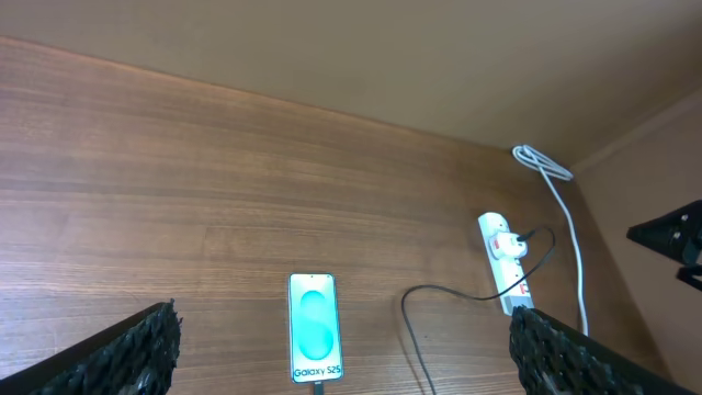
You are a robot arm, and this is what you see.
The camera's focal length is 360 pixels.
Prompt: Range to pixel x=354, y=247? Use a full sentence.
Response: Pixel x=354, y=247 lies at roughly 59.5cm from the camera.

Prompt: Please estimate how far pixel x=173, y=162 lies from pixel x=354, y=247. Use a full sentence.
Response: The direct distance between pixel x=173, y=162 and pixel x=354, y=247 works out to 31.3cm.

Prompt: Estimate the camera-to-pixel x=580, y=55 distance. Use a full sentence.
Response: Looking through the camera, pixel x=580, y=55 is about 66.5cm away.

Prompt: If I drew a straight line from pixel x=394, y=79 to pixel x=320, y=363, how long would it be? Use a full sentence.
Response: The straight-line distance between pixel x=394, y=79 and pixel x=320, y=363 is 50.7cm.

